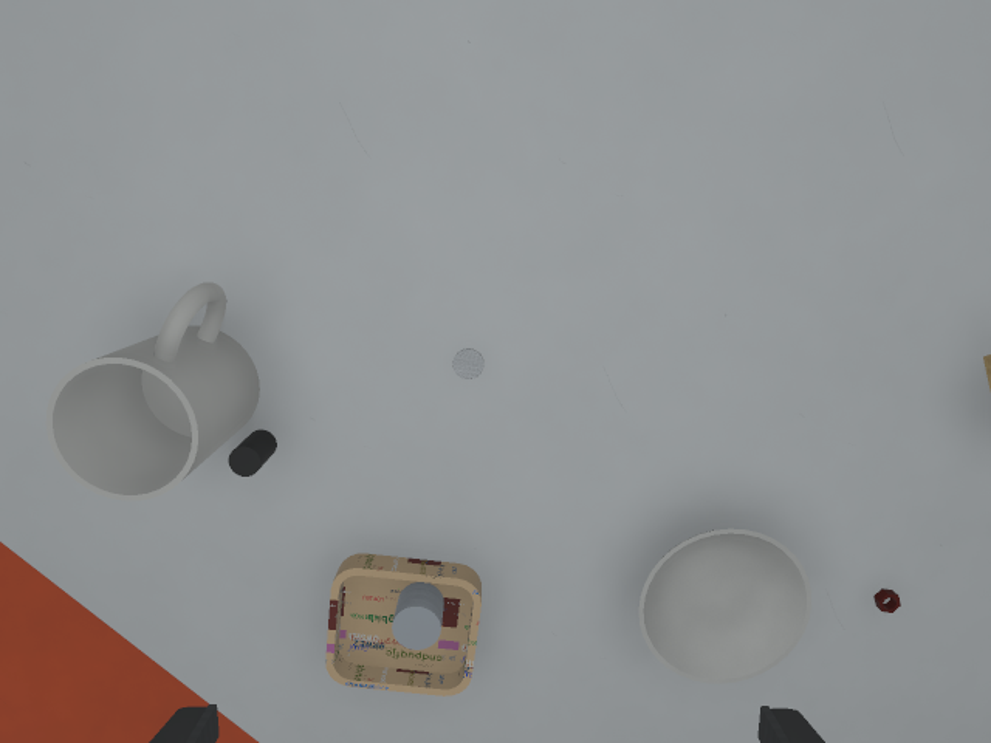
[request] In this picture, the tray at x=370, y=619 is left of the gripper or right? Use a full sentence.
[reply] Relative to the gripper, the tray at x=370, y=619 is on the left.
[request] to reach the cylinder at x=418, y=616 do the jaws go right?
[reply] no
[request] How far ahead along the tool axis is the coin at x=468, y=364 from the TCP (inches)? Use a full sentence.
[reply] The axial distance from the jaws to the coin at x=468, y=364 is 11.8 in.
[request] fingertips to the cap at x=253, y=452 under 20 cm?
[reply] no
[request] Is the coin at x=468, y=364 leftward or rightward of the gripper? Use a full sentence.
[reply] In this image, the coin at x=468, y=364 sits on the gripper's left.
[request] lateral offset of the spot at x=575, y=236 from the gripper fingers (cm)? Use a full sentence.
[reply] I need to move sideways to line up with the spot at x=575, y=236, and the move is 4.8 cm right.
